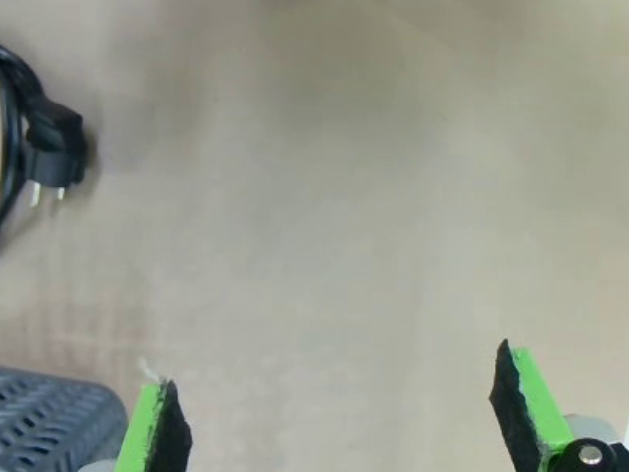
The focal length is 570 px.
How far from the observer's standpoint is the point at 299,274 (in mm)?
304

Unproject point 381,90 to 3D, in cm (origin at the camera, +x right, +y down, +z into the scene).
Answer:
(3.5, -7.6, 29.1)

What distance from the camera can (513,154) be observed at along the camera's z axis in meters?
0.290

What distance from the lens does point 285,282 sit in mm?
305

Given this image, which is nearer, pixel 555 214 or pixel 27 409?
pixel 27 409

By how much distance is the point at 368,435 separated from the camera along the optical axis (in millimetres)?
312

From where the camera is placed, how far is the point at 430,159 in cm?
29.3

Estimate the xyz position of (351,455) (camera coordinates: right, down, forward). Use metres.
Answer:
(0.020, 0.127, 0.314)

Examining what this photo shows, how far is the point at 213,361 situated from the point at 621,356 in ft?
0.782

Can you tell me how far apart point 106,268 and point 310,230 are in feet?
0.391

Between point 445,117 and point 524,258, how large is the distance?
8.8 cm

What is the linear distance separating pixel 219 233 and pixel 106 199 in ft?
0.226

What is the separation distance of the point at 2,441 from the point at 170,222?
0.146m

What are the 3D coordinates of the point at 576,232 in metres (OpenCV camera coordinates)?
(0.144, -0.002, 0.292)

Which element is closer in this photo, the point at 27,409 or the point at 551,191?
the point at 27,409

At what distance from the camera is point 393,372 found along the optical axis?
30.7 cm

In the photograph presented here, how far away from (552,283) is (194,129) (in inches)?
8.40

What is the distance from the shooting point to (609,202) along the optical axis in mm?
289

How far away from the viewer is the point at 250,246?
304mm

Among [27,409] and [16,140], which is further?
[16,140]

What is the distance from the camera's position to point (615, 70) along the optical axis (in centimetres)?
28.1
